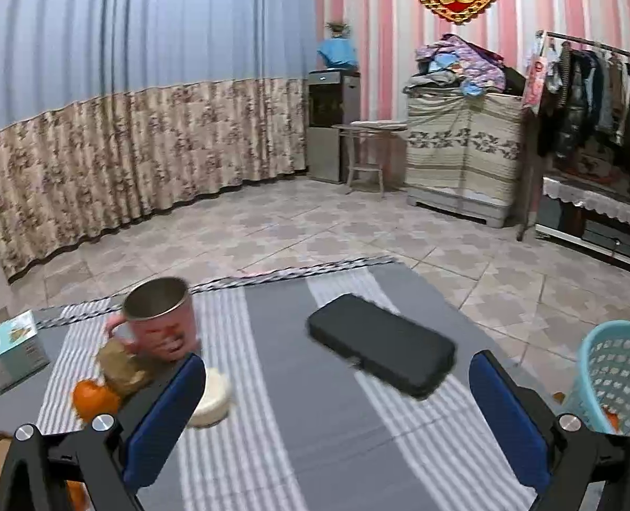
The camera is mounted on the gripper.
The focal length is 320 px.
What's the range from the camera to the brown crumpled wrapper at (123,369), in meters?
That's 0.249m.

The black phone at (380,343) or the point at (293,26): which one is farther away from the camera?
The point at (293,26), it's more distant.

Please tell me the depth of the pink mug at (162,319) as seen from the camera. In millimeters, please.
About 275mm from the camera.

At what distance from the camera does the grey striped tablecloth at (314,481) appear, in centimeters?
Looks like 19.7cm.

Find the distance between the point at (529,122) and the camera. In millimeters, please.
It's roughly 1628mm from the lens.

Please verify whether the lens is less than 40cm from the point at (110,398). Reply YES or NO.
YES.

